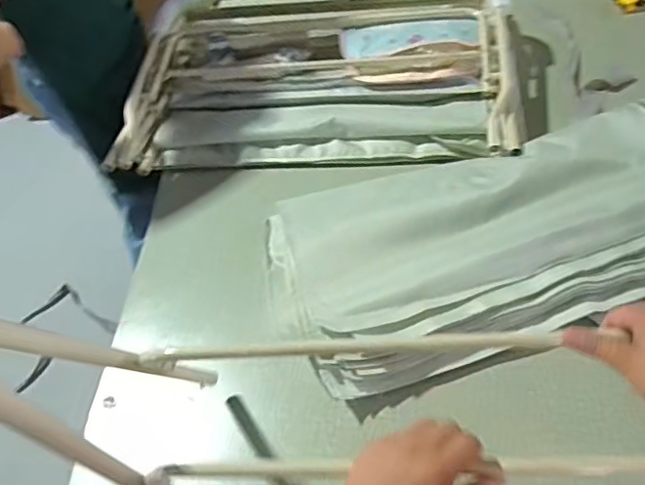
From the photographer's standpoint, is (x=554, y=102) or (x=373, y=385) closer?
(x=373, y=385)

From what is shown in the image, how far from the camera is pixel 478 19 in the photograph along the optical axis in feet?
3.40

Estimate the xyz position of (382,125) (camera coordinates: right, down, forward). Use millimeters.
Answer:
(112, -213, 991)

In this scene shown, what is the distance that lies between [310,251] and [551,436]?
0.42m

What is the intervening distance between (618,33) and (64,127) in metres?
1.26

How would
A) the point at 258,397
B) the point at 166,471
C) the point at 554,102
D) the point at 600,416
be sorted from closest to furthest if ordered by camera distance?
the point at 166,471, the point at 600,416, the point at 258,397, the point at 554,102

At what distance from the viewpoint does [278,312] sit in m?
0.76

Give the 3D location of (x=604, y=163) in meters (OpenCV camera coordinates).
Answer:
(0.450, -0.127, 0.823)

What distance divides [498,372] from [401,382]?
0.419ft

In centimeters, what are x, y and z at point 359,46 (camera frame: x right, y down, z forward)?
(7.6, -38.4, 107.5)

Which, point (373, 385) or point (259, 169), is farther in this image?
point (259, 169)

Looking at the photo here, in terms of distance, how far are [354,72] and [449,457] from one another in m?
0.85

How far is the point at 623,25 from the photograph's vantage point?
3.826 ft

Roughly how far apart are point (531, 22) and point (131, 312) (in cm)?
104.4

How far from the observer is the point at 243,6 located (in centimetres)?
147.1

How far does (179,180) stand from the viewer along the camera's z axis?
1066 millimetres

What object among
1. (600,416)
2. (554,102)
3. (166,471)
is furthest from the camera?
(554,102)

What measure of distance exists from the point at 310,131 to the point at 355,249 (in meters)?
0.31

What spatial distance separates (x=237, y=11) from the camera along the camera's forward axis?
1474mm

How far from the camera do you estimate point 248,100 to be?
44.95 inches

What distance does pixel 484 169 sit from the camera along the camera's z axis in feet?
2.80

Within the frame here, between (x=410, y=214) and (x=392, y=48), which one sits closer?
(x=410, y=214)

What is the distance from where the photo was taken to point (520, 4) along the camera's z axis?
4.099ft
